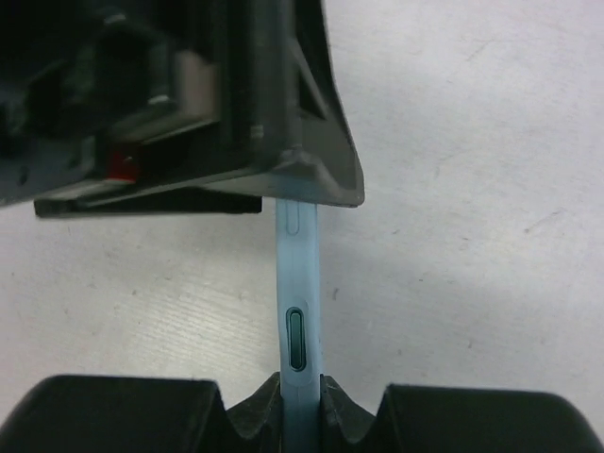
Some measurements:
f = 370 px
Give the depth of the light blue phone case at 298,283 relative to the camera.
About 104 mm.
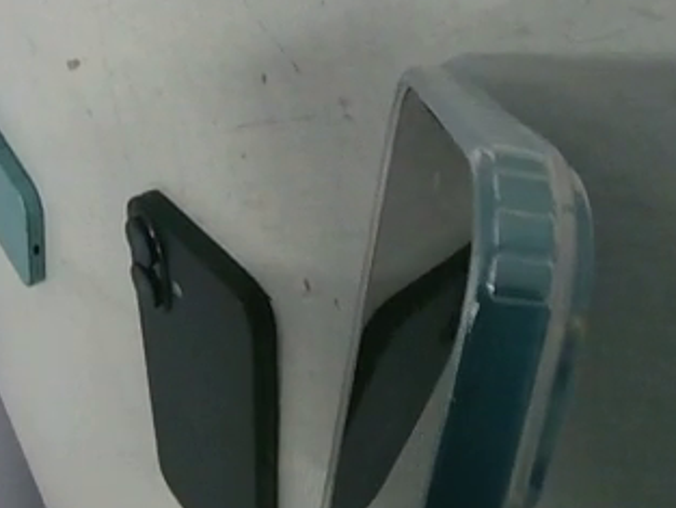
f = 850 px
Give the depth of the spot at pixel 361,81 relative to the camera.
About 165 mm.
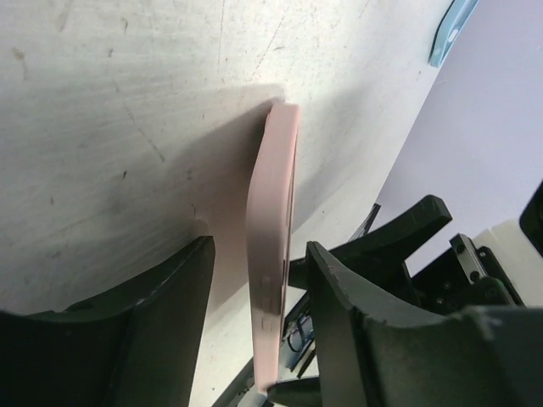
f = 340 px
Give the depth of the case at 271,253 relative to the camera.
About 113 mm.
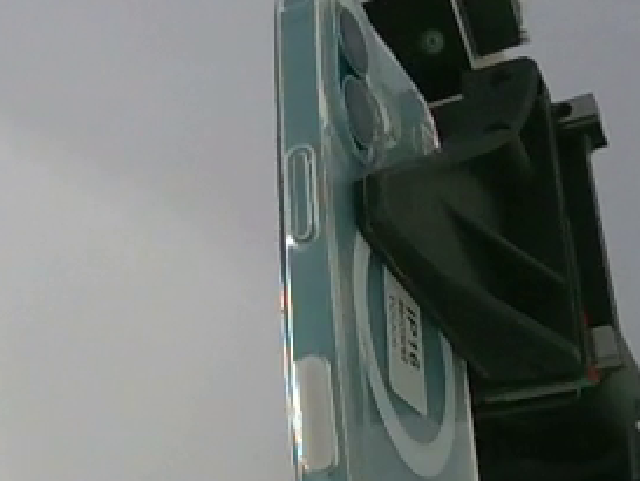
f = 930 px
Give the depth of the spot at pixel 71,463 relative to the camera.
About 823 mm.
